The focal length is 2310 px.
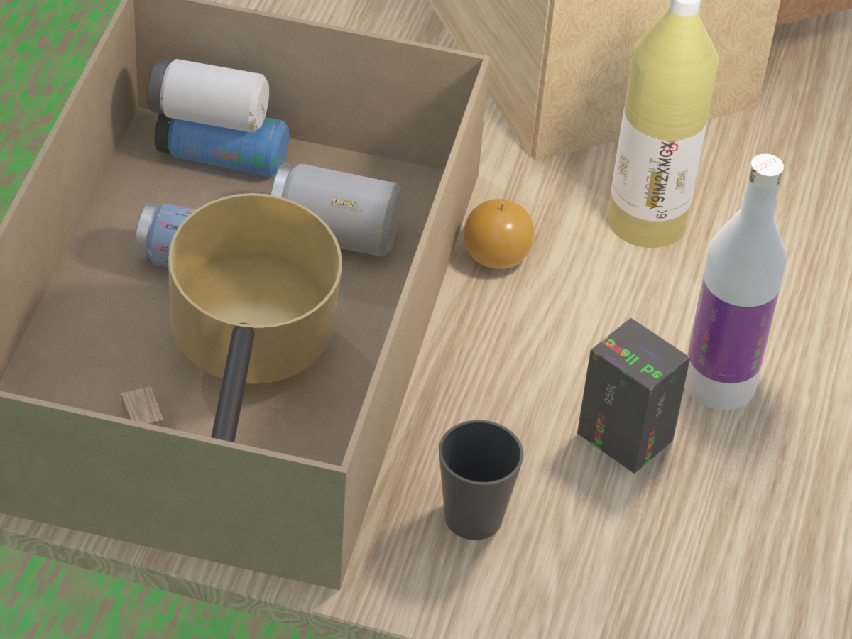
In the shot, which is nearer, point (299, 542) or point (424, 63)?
point (299, 542)

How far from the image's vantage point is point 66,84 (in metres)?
4.006

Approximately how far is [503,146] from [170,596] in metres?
0.982

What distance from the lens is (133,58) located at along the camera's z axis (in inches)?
100.37

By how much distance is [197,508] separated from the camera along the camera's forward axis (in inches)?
83.65

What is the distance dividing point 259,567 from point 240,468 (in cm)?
13.8

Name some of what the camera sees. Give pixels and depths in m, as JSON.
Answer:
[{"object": "block", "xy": [142, 406], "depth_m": 2.271}, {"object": "box", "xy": [632, 395], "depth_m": 2.215}]

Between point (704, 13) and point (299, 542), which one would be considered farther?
point (704, 13)

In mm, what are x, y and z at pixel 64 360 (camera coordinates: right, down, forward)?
(-365, 41, 2338)

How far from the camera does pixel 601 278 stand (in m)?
2.469

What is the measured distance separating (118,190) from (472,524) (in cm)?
60.1

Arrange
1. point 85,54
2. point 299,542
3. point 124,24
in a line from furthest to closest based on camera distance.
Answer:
point 85,54
point 124,24
point 299,542

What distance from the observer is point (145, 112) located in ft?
8.554

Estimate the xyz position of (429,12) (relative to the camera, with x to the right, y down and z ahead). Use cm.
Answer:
(0.5, -36.8, 276.7)

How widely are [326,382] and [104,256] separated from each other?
29.2 cm

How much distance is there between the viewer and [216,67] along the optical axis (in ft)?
8.122

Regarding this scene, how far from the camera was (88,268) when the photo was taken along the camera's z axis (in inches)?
95.68

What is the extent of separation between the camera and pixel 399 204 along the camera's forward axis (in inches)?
96.70
